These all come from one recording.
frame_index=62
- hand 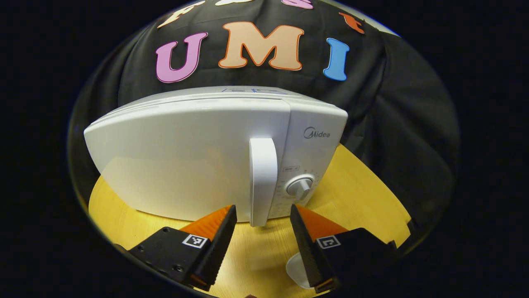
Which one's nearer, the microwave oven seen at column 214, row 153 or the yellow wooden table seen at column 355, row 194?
the microwave oven
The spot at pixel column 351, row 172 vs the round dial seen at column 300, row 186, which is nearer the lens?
the round dial seen at column 300, row 186
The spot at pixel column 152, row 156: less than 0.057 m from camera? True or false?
false
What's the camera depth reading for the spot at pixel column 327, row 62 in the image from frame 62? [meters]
0.438 m
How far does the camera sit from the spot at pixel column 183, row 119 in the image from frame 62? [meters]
0.092 m
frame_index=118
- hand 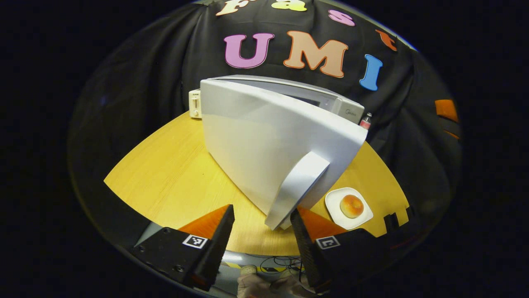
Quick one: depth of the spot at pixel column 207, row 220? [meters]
0.101 m
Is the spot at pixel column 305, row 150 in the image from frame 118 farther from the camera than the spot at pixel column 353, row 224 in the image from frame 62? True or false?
false
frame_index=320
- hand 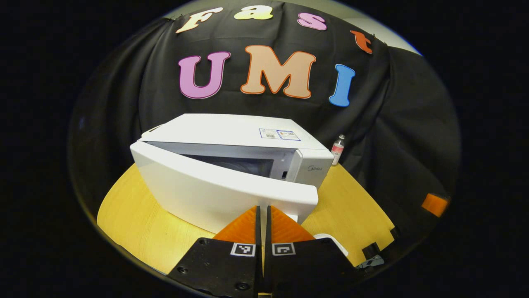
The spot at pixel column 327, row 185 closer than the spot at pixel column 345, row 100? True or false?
true
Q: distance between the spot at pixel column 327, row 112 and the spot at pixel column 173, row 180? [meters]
0.754 m
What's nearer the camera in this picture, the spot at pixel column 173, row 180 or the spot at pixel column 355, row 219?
the spot at pixel column 173, row 180
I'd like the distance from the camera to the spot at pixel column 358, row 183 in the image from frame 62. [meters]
0.330 m
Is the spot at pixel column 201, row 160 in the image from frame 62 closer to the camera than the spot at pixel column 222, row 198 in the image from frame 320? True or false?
true
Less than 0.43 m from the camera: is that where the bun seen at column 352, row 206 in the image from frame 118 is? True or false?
true
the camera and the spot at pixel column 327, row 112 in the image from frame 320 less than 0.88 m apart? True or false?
true
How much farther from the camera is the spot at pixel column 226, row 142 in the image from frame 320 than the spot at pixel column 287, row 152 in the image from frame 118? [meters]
0.077 m
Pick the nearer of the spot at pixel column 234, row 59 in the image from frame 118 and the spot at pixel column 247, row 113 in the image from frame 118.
the spot at pixel column 247, row 113 in the image from frame 118
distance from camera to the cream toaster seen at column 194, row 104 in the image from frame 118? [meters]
0.533 m
